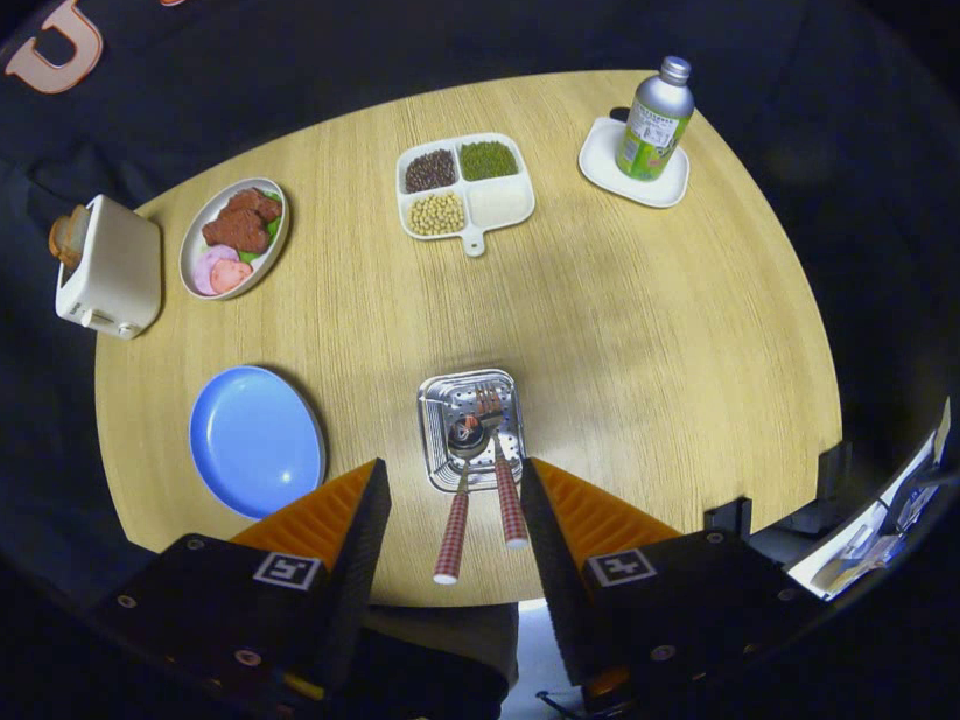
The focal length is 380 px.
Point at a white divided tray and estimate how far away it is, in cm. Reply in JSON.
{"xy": [498, 198], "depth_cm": 40.9}
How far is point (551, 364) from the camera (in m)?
0.359
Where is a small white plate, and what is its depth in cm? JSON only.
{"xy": [659, 193], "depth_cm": 37.9}
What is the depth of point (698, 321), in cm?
33.8
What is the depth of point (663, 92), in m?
0.258
